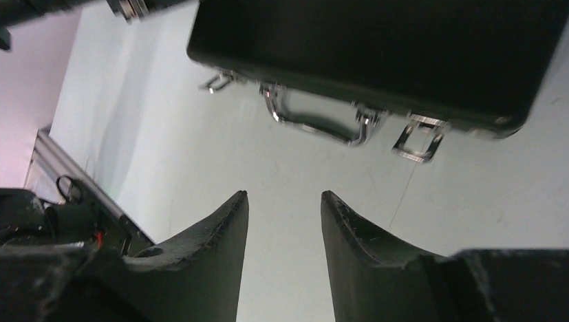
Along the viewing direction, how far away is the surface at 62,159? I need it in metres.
0.579 metres
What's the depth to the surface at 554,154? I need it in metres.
0.199 metres
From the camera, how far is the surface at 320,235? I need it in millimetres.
284 millimetres
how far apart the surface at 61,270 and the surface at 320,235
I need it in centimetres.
26.5 centimetres
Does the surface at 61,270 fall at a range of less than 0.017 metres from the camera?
No
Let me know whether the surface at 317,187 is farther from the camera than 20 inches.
No
